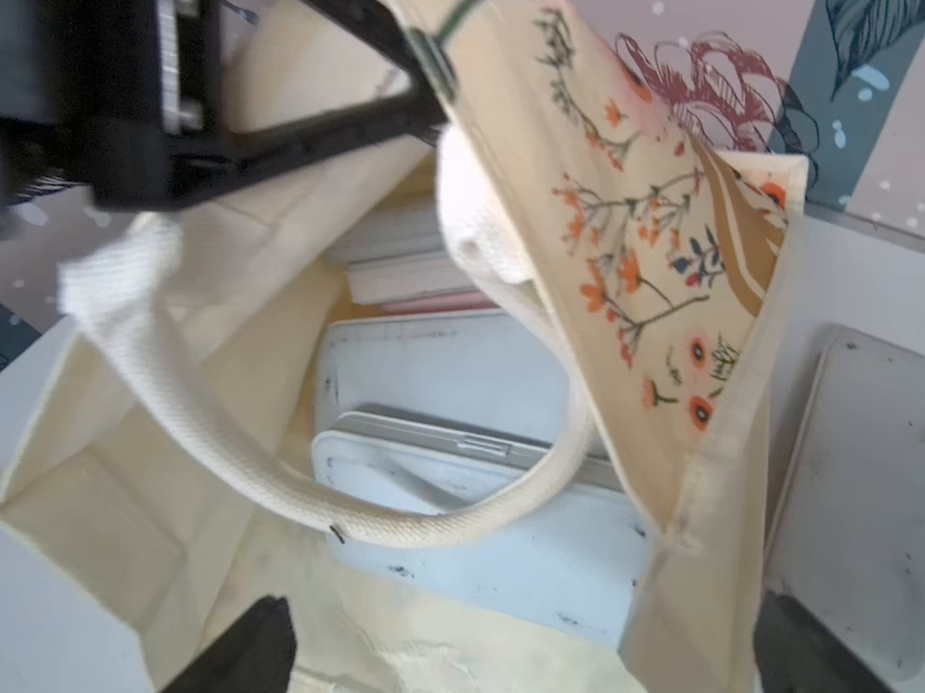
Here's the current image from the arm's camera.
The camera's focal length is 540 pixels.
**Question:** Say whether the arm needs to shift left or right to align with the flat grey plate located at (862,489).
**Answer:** right

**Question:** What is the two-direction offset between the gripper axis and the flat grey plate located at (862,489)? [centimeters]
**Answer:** right: 20.9cm, down: 15.4cm

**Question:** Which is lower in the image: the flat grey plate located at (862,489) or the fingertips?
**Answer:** the fingertips

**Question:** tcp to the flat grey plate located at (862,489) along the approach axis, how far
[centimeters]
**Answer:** 19.7cm

